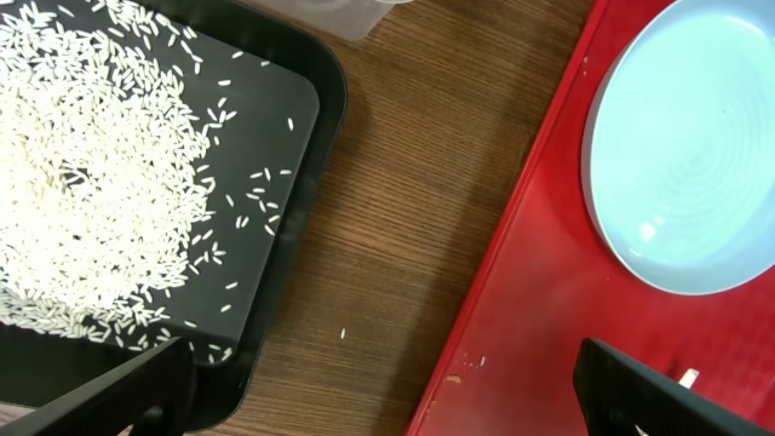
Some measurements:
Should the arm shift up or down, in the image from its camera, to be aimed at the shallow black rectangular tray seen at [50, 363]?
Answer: down
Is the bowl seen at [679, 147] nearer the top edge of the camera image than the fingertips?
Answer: yes
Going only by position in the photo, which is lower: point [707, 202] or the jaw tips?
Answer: the jaw tips
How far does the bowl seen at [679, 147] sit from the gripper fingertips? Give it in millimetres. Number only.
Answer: 250
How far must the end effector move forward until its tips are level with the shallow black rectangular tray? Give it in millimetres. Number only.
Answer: 66
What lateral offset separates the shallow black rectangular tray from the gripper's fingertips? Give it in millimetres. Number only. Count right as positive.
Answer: -162
